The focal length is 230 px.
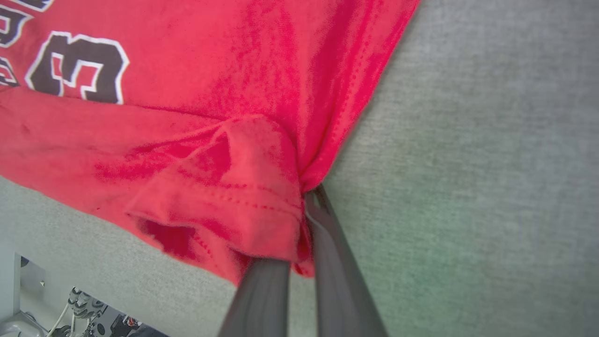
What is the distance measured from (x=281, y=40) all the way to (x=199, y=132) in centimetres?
5.3

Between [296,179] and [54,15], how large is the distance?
0.589 feet

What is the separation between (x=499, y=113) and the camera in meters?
0.08

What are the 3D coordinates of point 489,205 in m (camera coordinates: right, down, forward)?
(0.068, 0.014, 0.079)

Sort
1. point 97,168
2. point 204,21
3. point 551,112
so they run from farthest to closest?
1. point 97,168
2. point 204,21
3. point 551,112

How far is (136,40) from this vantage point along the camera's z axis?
0.12m

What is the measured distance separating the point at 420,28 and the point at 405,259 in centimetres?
8.7

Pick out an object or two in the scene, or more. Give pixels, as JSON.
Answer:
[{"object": "bunched red hem", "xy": [243, 187]}]

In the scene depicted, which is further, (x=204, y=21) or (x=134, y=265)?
(x=134, y=265)

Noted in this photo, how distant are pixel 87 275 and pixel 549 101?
0.925 ft

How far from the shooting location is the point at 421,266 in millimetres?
88

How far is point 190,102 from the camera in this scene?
10.8 centimetres

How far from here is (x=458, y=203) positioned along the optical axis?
0.268 ft

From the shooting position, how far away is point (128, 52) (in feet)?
0.38

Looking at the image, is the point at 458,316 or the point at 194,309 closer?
the point at 458,316

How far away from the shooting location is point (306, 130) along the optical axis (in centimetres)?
9.1

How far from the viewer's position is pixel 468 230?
0.269 feet

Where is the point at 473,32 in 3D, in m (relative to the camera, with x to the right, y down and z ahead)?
(0.060, -0.046, 0.076)
